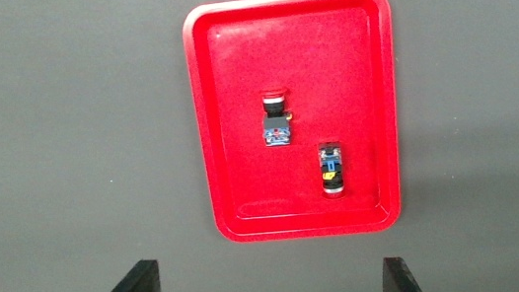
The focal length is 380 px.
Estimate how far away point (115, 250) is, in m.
0.593
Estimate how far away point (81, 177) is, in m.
0.567
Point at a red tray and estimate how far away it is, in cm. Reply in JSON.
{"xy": [315, 45], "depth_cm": 51.0}
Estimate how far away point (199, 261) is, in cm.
59.1
